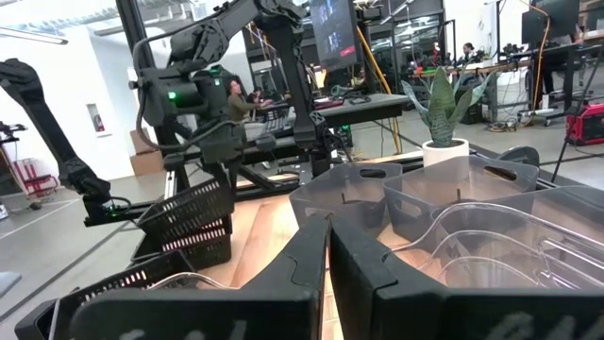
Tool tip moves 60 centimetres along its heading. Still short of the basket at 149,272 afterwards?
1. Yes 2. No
2
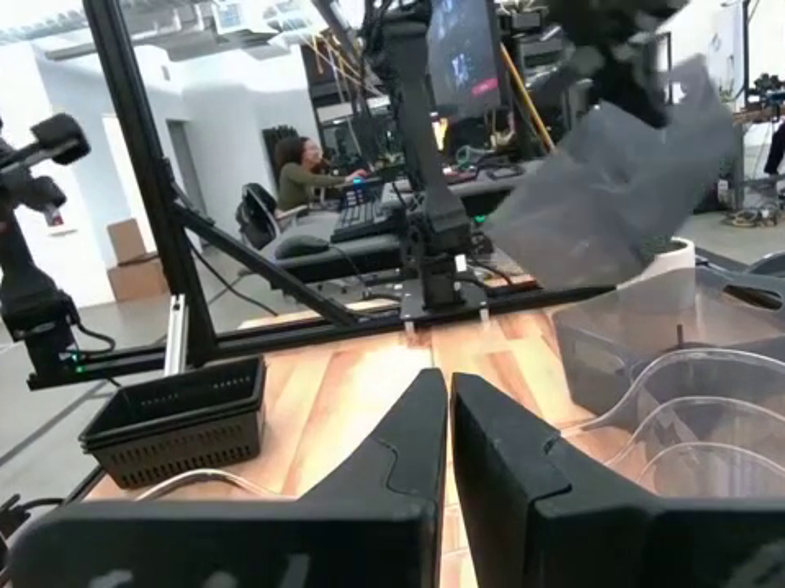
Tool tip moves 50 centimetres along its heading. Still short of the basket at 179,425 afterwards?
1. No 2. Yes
1
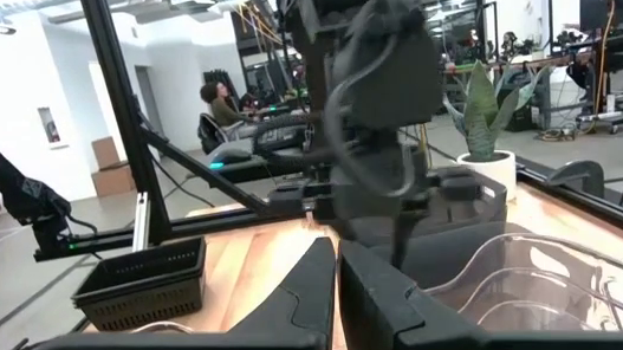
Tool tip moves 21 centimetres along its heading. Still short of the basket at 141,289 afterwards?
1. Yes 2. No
1
